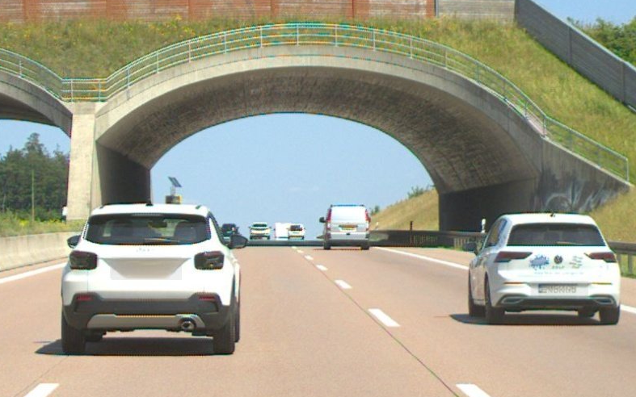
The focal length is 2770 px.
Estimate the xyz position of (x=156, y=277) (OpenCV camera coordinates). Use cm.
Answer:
(-150, 73, 2574)

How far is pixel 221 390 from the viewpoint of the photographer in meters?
21.9

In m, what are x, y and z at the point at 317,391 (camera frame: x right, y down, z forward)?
(-0.01, 1.52, 21.82)

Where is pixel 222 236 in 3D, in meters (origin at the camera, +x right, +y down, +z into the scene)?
(-0.89, 0.35, 25.84)

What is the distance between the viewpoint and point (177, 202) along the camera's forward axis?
26.3 meters

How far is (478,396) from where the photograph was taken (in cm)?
2134

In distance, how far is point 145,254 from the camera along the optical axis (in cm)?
2572

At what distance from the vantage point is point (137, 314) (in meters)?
25.7

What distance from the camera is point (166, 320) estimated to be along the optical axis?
25715 millimetres

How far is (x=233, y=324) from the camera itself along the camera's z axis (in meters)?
25.9

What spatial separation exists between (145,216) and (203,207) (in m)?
0.55

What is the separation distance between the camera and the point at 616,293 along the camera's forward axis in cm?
3396

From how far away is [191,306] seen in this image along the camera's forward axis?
2573 centimetres
